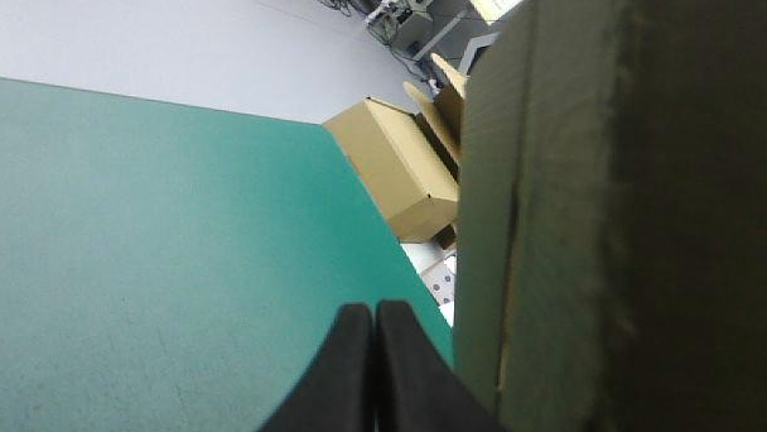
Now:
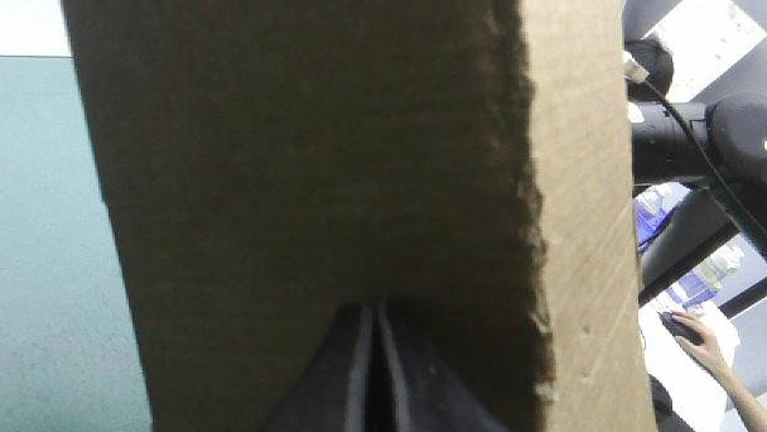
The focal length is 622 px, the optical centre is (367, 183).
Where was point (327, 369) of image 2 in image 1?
on the gripper
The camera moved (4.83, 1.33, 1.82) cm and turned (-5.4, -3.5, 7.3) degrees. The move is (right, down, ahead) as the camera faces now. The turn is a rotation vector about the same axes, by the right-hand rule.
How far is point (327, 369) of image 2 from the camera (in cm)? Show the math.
In image 1: it moves with the camera, so can't triangulate
Depth by eye ≈ 9.1 cm
